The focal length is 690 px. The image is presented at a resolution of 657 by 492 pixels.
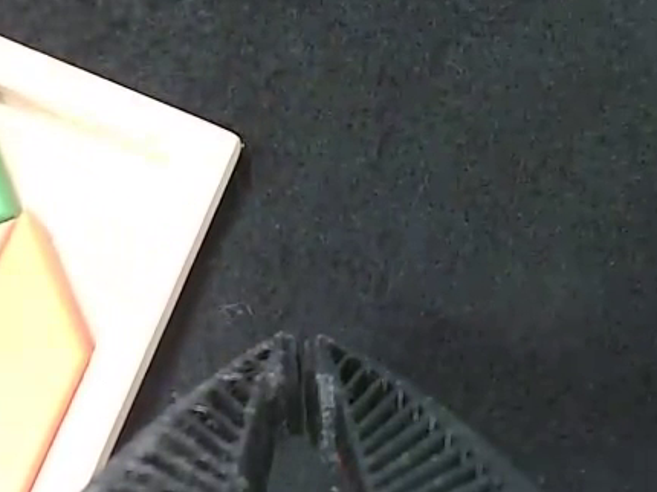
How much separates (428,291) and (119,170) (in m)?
0.075

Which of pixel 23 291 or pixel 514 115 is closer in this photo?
pixel 23 291

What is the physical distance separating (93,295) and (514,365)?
96 mm

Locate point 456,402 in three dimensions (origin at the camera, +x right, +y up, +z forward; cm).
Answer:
(2.9, -3.6, 15.7)

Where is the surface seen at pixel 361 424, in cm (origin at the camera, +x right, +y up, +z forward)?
(0.5, -2.8, 10.8)

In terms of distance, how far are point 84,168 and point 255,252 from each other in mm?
42

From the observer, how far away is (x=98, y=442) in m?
0.147

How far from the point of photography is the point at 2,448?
0.144m

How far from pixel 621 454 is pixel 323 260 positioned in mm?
82

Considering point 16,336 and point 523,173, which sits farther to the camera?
point 523,173

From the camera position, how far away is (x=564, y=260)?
0.166 meters

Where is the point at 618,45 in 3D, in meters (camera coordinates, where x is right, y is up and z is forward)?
(0.075, 0.052, 0.178)

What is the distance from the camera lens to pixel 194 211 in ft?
0.514

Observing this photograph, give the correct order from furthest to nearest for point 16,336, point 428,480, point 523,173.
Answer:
point 523,173 > point 16,336 > point 428,480

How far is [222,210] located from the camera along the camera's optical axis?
161mm

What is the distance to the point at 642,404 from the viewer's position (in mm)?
160

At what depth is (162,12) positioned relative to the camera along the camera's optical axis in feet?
0.555

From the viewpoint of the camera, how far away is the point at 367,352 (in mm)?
157

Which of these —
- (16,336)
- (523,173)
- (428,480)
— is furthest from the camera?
(523,173)

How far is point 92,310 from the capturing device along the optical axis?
0.498 feet

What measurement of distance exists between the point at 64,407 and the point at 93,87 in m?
0.070

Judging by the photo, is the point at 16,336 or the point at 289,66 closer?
the point at 16,336

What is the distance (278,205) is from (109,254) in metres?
0.039
